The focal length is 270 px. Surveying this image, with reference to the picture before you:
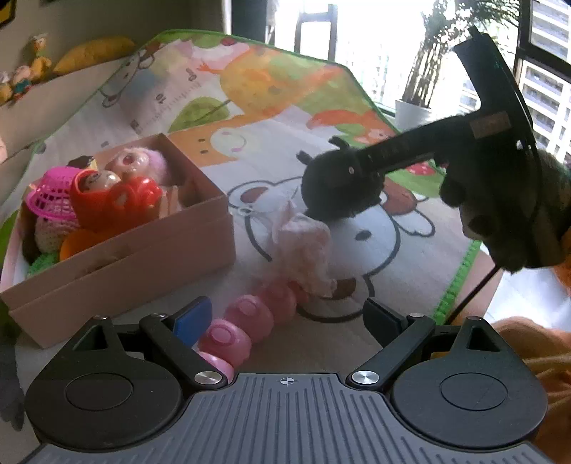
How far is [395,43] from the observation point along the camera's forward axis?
1940mm

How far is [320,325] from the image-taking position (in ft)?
0.61

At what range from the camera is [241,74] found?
0.61 meters

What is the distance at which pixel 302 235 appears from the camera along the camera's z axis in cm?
19.0

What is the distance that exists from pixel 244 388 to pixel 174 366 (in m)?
0.02

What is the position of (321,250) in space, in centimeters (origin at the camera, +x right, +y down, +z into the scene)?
(2.5, 1.0, 19.3)

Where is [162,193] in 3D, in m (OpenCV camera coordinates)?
(-0.090, -0.031, 0.179)

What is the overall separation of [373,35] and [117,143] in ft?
8.86

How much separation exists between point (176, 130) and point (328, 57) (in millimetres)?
2677

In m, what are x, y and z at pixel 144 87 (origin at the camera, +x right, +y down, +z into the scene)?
(-0.395, -0.414, 0.580)

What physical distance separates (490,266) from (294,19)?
363.7 centimetres

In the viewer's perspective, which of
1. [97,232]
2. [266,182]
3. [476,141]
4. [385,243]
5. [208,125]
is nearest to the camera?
[476,141]

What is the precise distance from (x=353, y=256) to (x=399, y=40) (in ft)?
8.93

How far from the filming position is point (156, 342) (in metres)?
0.07

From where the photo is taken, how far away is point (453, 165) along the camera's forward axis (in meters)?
0.15

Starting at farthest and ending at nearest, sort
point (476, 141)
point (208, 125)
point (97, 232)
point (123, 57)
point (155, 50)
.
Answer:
point (123, 57), point (155, 50), point (208, 125), point (97, 232), point (476, 141)

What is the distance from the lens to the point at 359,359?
0.544ft

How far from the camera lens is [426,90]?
1.52 metres

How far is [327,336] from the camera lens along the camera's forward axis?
180 millimetres

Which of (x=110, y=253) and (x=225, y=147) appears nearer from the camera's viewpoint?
(x=110, y=253)

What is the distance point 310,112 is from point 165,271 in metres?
0.53

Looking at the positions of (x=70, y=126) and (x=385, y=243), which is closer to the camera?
(x=385, y=243)
